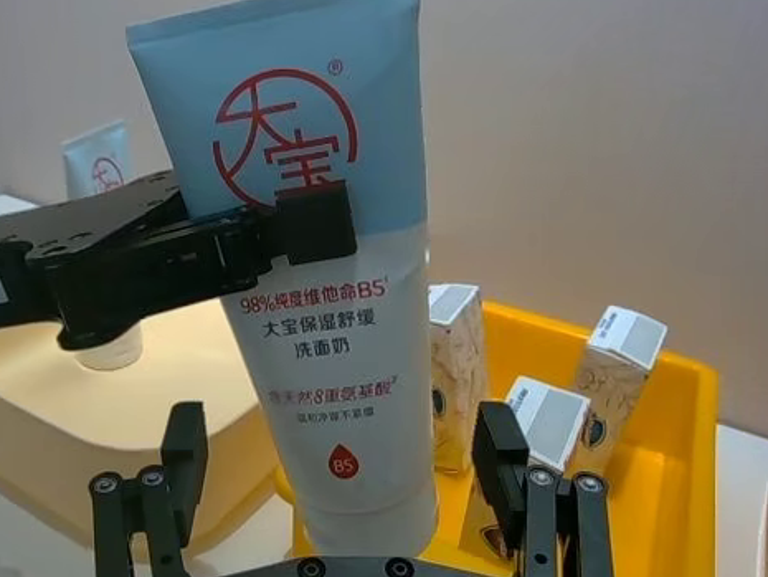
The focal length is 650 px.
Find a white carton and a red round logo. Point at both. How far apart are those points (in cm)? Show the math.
White carton: at (620, 354), depth ≈ 34.4 cm
Red round logo: at (286, 126), depth ≈ 15.8 cm
Difference across the image ≈ 18.8 cm
Depth difference = 34.4 - 15.8 = 18.6 cm
Distance = √(difference across the image² + depth difference²) = √(18.8² + 18.6²) = 26.4 cm
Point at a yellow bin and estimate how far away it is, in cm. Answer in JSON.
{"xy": [659, 475], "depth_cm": 40.1}
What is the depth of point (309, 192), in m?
0.161
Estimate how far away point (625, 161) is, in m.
0.448
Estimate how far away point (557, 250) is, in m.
0.496
